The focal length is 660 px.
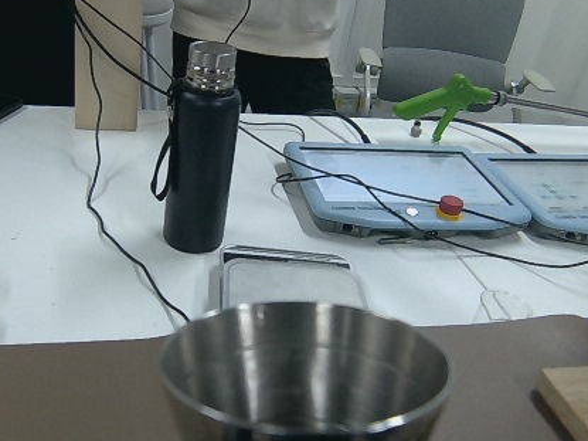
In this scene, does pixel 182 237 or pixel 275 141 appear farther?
pixel 275 141

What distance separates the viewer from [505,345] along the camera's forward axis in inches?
20.32

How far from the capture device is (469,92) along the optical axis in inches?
43.72

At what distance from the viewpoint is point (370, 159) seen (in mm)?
974

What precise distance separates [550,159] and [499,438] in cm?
75.8

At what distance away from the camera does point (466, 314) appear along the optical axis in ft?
2.399

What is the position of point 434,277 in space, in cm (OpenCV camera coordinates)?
(16.2, 6.6, 78.5)

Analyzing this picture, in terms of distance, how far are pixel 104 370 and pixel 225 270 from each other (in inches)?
10.14

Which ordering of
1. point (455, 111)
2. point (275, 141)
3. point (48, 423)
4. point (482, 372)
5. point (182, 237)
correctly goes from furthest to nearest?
point (455, 111) > point (275, 141) > point (182, 237) > point (482, 372) > point (48, 423)

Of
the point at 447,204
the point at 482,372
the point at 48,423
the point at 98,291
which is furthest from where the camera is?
the point at 447,204

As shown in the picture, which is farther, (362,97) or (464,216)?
(362,97)

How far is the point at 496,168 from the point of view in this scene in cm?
102.0

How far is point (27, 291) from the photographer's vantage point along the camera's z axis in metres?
0.633

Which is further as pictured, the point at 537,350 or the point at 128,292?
the point at 128,292

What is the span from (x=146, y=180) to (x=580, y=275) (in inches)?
22.12

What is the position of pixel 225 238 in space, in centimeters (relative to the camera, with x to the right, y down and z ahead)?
(-8.1, 2.2, 77.8)

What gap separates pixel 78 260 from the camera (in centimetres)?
69.2

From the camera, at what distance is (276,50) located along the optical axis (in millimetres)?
1382

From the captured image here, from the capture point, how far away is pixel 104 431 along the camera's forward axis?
1.241 ft

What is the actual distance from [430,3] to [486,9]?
7.18 inches

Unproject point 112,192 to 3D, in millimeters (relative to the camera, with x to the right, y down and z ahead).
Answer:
(-233, -36, 830)

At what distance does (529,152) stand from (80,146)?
0.733 m

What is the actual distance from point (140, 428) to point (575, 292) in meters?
0.596
